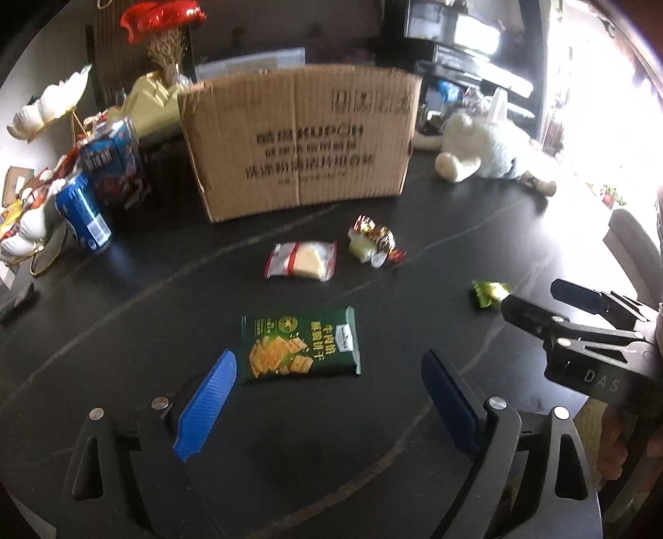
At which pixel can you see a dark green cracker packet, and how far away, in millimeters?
(300, 344), 173 millimeters

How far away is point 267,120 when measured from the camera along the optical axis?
0.616 ft

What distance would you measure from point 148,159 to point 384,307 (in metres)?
0.369

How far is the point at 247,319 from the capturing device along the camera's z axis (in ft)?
0.640

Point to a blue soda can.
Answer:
[85, 214]

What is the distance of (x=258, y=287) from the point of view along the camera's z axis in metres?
0.216

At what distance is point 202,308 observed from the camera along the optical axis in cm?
20.1

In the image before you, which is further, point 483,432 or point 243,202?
point 243,202

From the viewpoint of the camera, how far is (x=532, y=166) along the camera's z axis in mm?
357

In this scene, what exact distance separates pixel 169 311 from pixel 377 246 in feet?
0.663

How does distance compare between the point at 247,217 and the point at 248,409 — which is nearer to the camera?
the point at 248,409

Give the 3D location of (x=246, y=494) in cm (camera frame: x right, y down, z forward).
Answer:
(-5.3, 13.8, 11.6)

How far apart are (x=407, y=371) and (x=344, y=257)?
11.8 centimetres

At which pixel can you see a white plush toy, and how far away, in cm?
(485, 149), 31.7 cm

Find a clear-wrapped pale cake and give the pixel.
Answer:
[301,260]

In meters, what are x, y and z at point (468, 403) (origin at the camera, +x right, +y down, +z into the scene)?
(0.047, 0.041, 0.069)

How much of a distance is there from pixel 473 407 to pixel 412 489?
0.359ft

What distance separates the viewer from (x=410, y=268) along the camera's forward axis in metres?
0.232

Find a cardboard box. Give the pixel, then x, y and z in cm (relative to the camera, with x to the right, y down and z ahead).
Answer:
(298, 139), at (-2.8, -13.4, 21.1)

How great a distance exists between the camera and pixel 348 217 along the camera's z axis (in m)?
0.274

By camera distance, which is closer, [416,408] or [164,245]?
[416,408]

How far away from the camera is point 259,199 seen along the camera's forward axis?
0.253m
